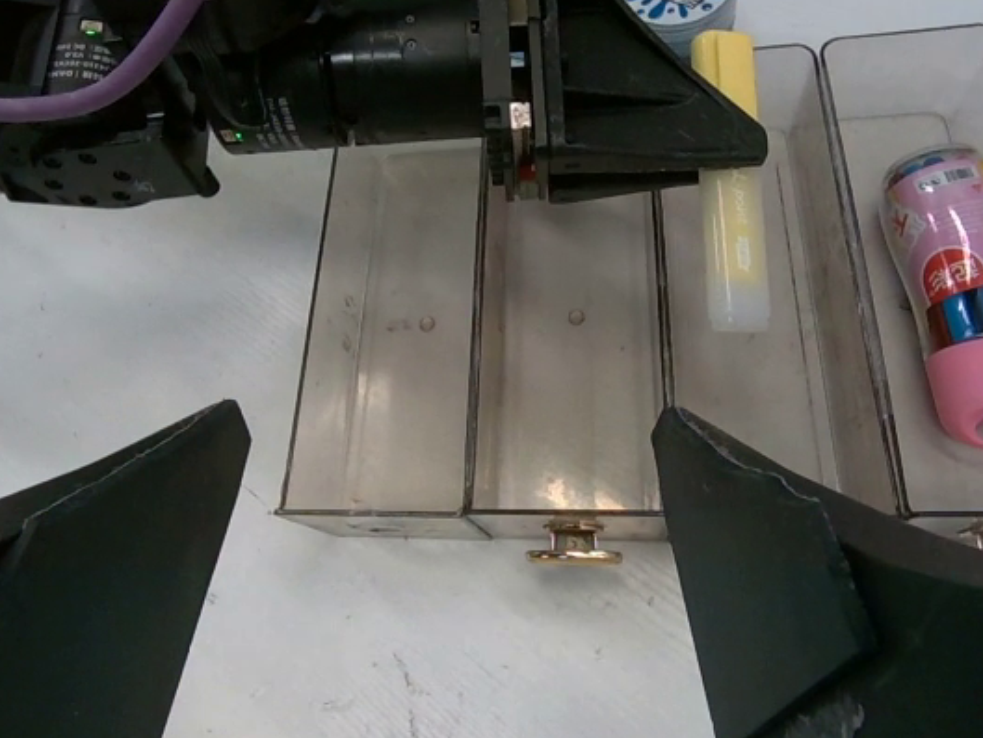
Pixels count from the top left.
If the gripper is at the image centre, which way, right or left, must it move in the image to get away from the highlighter near <731, 203>? -> Left
If this picture were rotated 180 degrees, would the highlighter near <731, 203> end up to the left or right of the pink glue stick near <954, 305>? -> Right
If this photo were flipped horizontally, would the pink glue stick near <954, 305> appear on the left or right side of the gripper? -> Left
